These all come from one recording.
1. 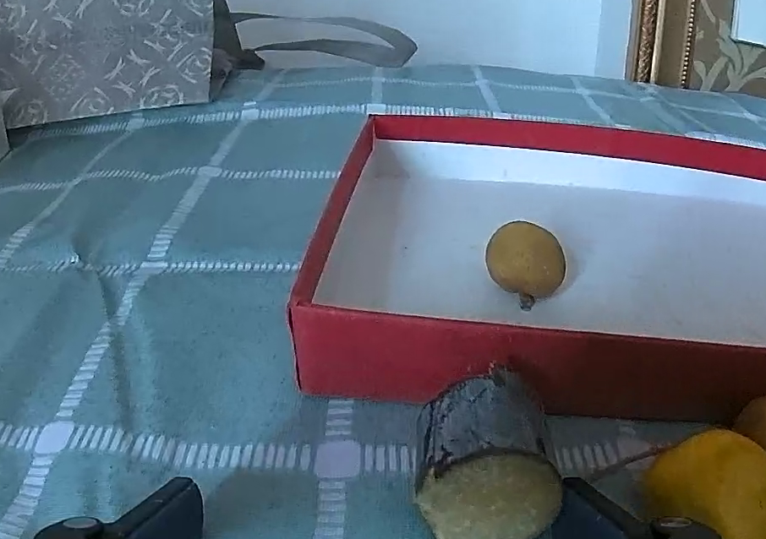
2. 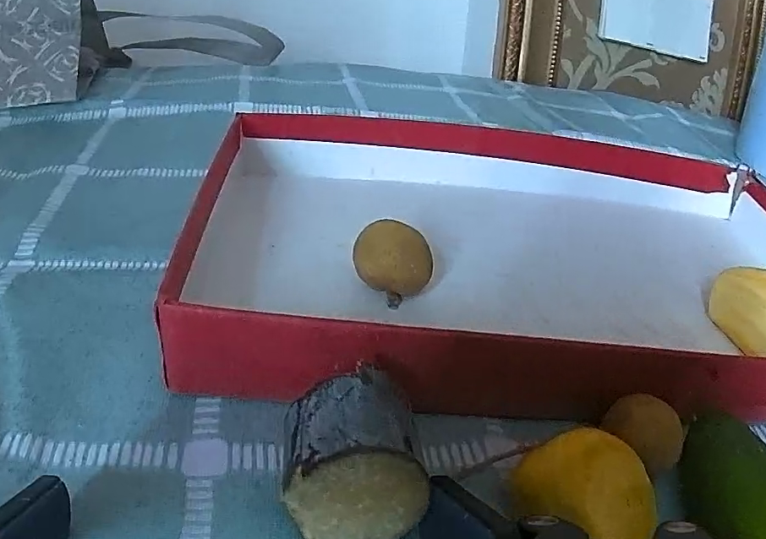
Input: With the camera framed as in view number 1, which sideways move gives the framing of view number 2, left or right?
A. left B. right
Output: B
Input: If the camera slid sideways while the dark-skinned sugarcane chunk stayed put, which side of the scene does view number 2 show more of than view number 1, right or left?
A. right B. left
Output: A
